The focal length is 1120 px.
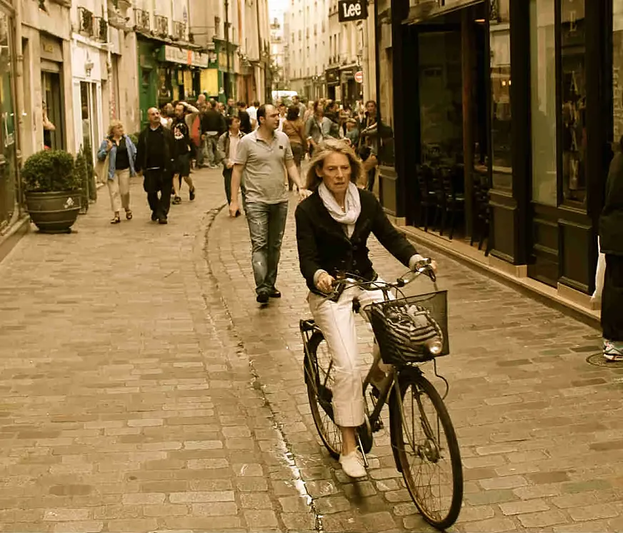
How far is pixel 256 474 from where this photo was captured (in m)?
5.64

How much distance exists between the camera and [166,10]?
39.5 m

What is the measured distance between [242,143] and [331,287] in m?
5.56

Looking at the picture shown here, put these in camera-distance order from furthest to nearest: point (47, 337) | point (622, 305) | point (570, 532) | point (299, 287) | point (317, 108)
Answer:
point (317, 108)
point (299, 287)
point (47, 337)
point (622, 305)
point (570, 532)

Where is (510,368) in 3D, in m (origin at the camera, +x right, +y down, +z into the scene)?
(1.35, 0.69, 7.62)

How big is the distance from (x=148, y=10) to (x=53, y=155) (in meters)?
21.4

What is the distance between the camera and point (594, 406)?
6.66 metres

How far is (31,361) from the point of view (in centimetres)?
823

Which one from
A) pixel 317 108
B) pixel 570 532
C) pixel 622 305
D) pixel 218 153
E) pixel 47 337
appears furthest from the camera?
pixel 218 153

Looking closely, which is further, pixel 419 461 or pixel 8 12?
pixel 8 12

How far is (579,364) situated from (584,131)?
2.50 meters

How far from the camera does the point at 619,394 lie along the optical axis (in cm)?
689

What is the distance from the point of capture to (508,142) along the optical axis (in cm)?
1112

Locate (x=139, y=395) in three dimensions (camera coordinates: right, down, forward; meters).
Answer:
(-1.11, 0.83, 7.24)

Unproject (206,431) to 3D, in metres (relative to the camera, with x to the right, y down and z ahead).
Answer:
(-0.60, 0.95, 6.41)

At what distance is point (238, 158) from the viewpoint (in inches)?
414

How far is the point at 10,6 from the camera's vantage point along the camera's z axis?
57.3 feet

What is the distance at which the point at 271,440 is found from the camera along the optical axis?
246 inches

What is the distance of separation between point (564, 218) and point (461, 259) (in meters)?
2.79

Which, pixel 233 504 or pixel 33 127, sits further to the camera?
pixel 33 127

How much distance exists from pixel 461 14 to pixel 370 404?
9079mm

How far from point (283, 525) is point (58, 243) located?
10888 mm

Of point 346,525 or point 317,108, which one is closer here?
point 346,525
